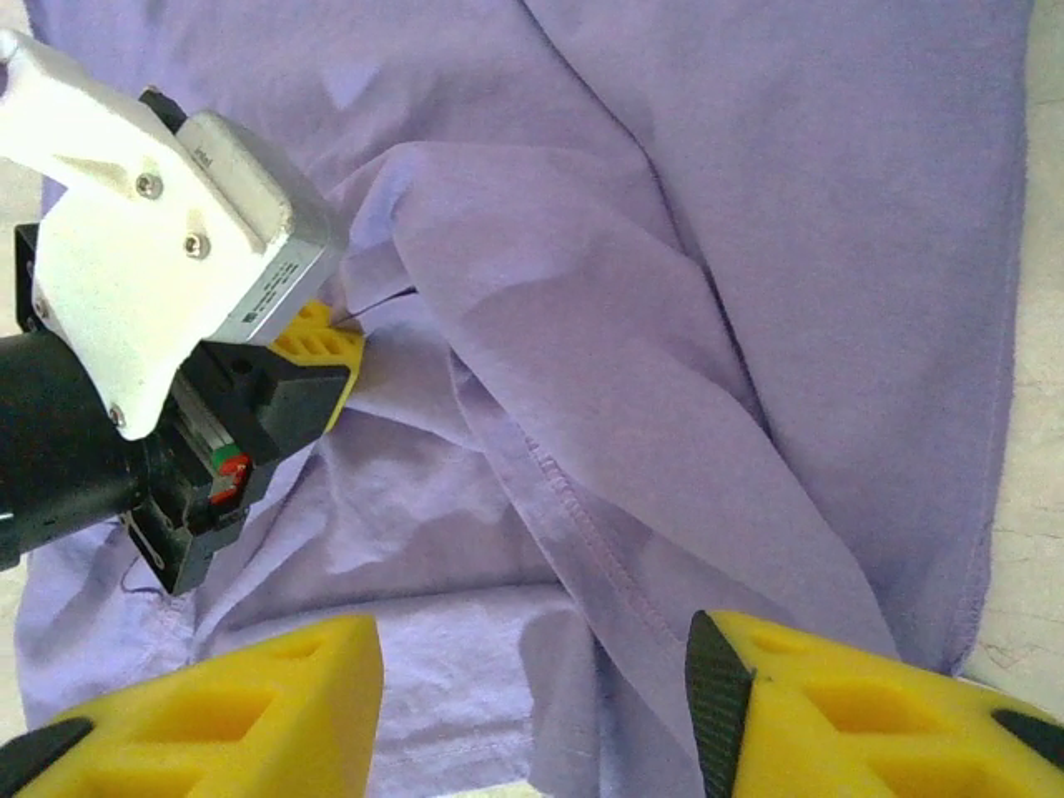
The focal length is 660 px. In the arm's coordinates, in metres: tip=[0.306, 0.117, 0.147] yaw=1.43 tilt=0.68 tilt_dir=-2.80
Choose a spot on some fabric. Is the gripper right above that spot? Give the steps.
Fabric: at (692, 369)
Going straight down, the gripper lands at: (674, 555)
Error right in the image ≈ 0.010 m
Error up in the image ≈ 0.060 m
Image right, in the arm's axes = (cos(yaw), sin(yaw)) = (cos(1.43), sin(1.43)) = (0.140, 0.990)
Image up, in the arm's axes = (-sin(yaw), cos(yaw)) = (-0.990, 0.140)
Move = error right × image right + error up × image up = 0.010 × (0.140, 0.990) + 0.060 × (-0.990, 0.140) = (-0.058, 0.018) m
Goal = tip + move = (0.306, 0.117) + (-0.058, 0.018) = (0.248, 0.135) m
Distance to move = √((-0.058)² + 0.018²) = 0.061 m
Lined up (within 0.02 m)? 0.061 ≥ 0.02, so no
